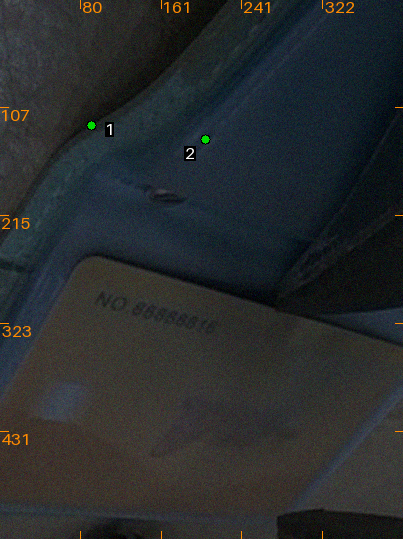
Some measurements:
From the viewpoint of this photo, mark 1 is 11.5 centimetres away.
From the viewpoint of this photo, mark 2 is 11.1 centimetres away.
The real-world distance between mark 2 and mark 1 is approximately 1.6 centimetres.
